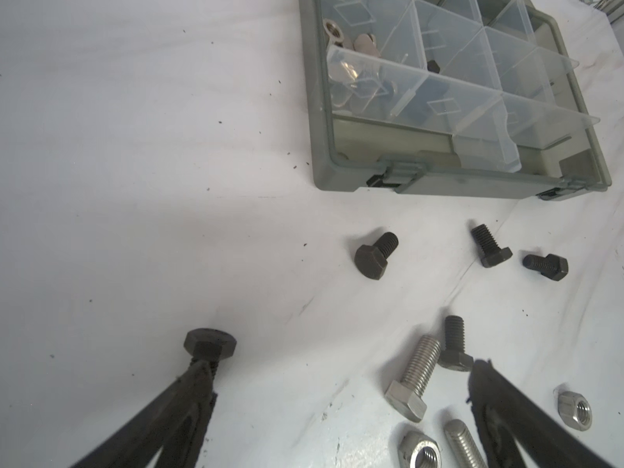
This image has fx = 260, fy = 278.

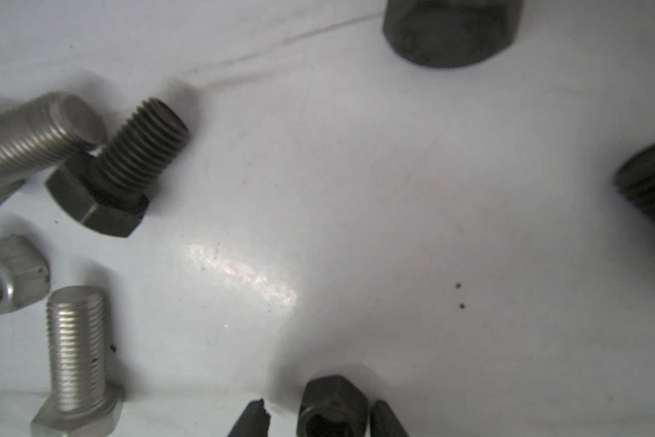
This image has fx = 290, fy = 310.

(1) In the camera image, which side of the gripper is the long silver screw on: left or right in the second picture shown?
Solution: left
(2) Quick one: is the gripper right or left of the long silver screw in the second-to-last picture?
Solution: left
